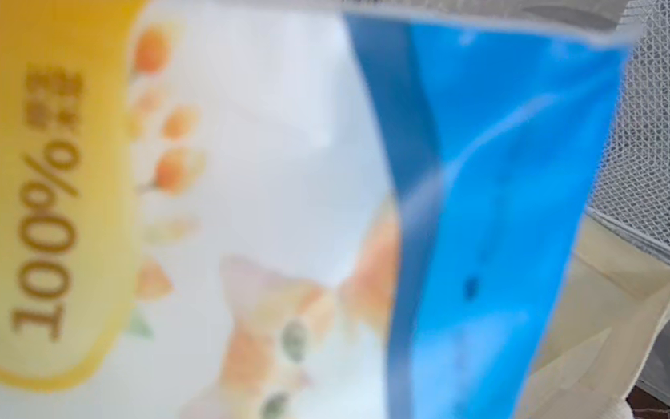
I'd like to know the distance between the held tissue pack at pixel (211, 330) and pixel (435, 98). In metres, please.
Around 0.027 meters, point to point.
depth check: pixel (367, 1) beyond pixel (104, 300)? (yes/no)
Yes.
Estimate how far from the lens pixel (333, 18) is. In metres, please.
About 0.047 meters.
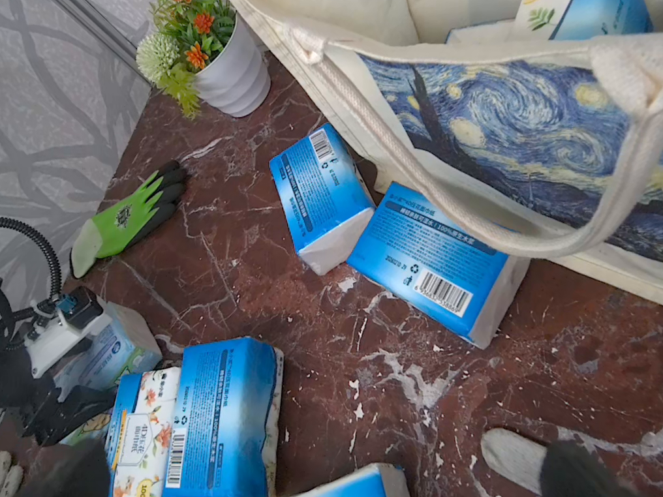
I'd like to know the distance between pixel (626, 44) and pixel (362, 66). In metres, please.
Around 0.223 meters, point to point.
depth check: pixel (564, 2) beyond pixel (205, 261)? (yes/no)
No.
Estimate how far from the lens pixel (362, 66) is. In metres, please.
About 0.346 meters.
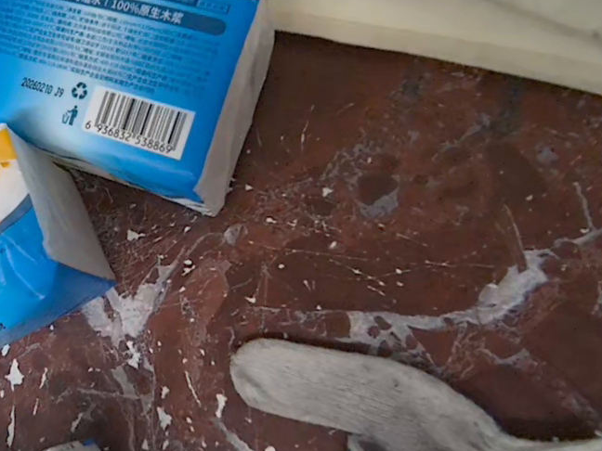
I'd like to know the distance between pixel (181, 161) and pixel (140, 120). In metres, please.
Around 0.025 meters, point to point.
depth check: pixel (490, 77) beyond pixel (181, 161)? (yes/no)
Yes.
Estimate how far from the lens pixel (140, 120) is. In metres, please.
About 0.260 meters.
